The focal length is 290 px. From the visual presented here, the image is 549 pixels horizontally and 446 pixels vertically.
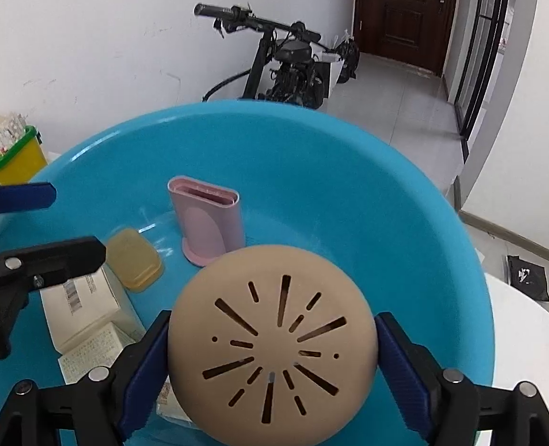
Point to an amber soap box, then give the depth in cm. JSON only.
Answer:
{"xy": [132, 260], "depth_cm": 23.1}

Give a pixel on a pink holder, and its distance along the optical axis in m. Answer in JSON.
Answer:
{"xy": [206, 223], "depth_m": 0.222}

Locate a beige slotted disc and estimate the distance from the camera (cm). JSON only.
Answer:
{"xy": [272, 356], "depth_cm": 9.4}

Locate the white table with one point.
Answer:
(546,370)

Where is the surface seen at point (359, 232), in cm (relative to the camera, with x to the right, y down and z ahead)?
(6.2, 0.7, 20.8)

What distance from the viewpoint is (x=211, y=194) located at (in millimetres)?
214

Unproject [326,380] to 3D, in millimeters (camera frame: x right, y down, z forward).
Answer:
(18, 55, 90)

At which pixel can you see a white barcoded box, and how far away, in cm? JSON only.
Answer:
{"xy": [80, 305], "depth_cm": 15.6}

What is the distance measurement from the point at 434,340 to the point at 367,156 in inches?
5.09

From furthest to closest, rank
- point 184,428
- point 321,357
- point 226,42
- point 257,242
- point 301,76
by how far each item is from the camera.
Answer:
point 301,76
point 226,42
point 257,242
point 184,428
point 321,357

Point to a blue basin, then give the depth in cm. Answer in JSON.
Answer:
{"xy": [275, 109], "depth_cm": 24.0}

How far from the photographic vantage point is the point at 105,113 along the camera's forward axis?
76.9 centimetres

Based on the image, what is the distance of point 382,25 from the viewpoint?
277.6 cm

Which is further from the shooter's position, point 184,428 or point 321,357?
point 184,428

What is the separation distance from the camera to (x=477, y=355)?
0.317 feet

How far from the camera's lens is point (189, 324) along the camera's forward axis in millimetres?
96

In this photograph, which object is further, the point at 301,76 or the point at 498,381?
the point at 301,76

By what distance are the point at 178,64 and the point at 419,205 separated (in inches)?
43.62

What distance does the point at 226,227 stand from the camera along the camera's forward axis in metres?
0.221

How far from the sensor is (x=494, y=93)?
0.978m

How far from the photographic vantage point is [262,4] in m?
1.272

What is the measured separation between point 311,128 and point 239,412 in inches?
7.93

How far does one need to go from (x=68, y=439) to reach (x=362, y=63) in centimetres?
361.6
